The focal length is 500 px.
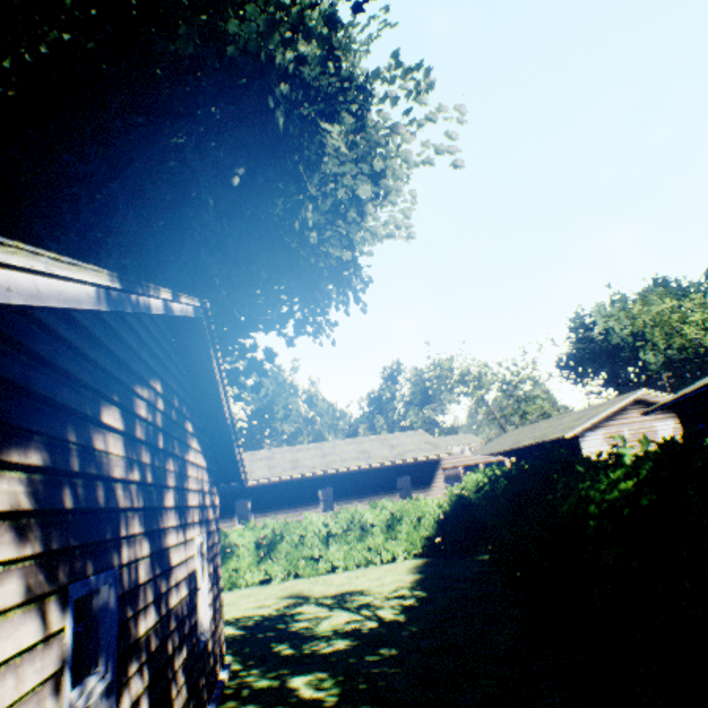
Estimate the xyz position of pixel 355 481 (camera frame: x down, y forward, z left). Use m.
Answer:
(7.94, 32.58, -0.13)

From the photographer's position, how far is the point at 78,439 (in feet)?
12.6

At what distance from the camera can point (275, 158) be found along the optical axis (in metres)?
11.0

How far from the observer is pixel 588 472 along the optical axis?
5.61 m

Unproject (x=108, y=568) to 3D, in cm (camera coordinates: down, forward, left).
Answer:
(173, 430, 201)

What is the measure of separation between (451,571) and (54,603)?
16.4 metres

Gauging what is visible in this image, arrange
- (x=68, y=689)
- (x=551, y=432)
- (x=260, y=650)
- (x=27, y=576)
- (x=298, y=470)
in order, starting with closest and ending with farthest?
(x=27, y=576) → (x=68, y=689) → (x=260, y=650) → (x=298, y=470) → (x=551, y=432)

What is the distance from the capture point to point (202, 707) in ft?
25.8

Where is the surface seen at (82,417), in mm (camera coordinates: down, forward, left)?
(470, 3952, 2080)

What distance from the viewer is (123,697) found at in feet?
14.7

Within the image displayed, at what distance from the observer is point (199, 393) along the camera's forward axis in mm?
9076

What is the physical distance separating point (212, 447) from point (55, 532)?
754 centimetres

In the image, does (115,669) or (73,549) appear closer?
(73,549)

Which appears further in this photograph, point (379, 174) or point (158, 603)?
point (379, 174)

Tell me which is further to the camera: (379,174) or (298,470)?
(298,470)

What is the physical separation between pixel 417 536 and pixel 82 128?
18.8 metres

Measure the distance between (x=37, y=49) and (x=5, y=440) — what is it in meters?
8.12

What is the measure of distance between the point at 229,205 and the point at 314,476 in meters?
21.7

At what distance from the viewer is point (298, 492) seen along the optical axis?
1259 inches

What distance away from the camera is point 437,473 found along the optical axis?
109 ft

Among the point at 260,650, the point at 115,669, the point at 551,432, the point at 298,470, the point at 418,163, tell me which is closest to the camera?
the point at 115,669

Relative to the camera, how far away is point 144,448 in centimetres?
564

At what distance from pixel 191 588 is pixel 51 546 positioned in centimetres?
492
